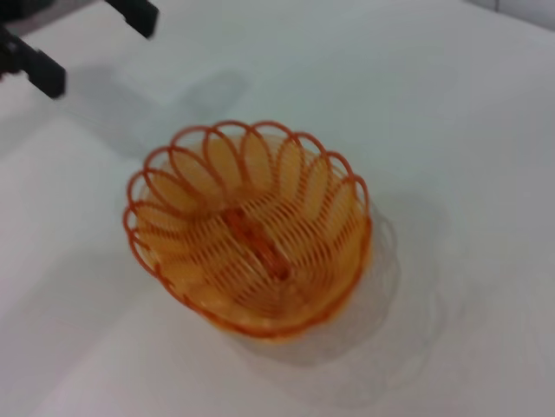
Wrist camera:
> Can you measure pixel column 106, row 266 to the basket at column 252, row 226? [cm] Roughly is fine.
12 cm
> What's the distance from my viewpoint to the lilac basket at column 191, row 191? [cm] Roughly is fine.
I don't see a lilac basket.
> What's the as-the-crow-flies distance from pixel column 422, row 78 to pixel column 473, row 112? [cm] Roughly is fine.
approx 7 cm
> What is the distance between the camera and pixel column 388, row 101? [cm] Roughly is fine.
46 cm from the camera.
